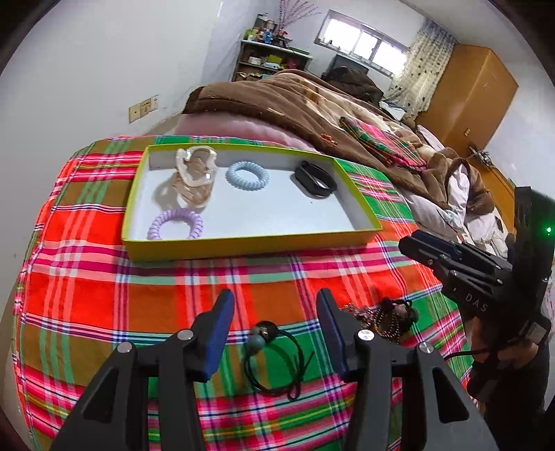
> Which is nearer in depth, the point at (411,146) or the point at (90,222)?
point at (90,222)
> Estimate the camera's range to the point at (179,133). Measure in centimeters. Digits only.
45.3
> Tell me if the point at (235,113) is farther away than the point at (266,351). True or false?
true
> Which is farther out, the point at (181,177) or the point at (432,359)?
point at (181,177)
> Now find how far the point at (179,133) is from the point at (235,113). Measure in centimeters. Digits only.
15.8
